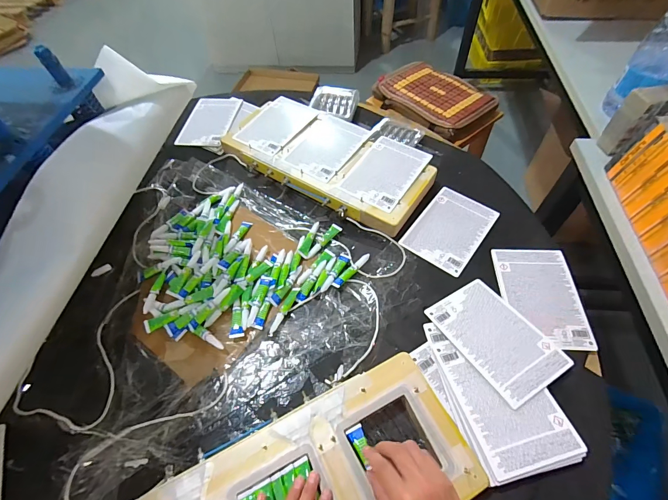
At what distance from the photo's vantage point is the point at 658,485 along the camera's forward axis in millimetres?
892

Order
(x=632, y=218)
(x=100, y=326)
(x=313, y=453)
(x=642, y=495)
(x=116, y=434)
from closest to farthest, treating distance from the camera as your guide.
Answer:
(x=313, y=453) < (x=116, y=434) < (x=100, y=326) < (x=632, y=218) < (x=642, y=495)

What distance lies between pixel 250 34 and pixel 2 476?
7.721 ft

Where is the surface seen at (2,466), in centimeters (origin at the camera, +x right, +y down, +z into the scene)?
(-41.9, 27.5, 42.6)

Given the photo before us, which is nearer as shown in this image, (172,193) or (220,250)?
(220,250)

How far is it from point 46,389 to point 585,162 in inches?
39.74

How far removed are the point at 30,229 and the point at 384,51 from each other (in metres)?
2.508

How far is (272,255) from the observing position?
572mm

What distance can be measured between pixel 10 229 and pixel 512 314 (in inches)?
26.41

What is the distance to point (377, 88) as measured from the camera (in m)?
1.121

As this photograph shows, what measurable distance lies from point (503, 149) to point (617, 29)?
981 millimetres

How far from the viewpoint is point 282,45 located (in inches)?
85.42

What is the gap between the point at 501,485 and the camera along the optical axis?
0.378 metres

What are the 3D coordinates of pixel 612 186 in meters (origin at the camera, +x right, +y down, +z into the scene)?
(0.522, -0.119, 0.631)

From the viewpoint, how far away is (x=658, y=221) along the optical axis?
533 millimetres

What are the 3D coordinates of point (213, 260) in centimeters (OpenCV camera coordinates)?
(-19.9, 1.7, 55.4)

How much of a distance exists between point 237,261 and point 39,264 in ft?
0.811

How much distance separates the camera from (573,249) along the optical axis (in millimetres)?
1275

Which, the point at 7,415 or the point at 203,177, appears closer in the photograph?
the point at 7,415

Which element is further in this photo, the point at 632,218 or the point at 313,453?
the point at 632,218

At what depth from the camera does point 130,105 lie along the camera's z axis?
0.555 meters

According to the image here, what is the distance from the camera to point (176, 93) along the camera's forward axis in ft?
2.001

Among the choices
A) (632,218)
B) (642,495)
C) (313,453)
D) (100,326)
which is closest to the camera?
(313,453)
